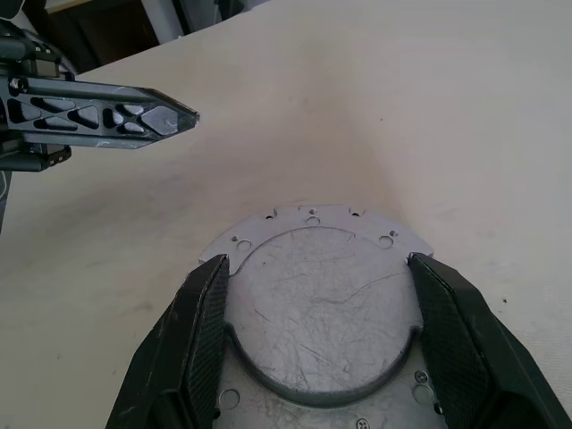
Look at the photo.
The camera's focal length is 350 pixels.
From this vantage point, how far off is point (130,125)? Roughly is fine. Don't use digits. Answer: sixteen centimetres
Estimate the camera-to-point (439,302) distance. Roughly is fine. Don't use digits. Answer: eight centimetres
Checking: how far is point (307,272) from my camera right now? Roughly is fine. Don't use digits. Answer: ten centimetres
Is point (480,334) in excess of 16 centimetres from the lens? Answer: nope
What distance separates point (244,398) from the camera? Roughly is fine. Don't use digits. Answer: eight centimetres
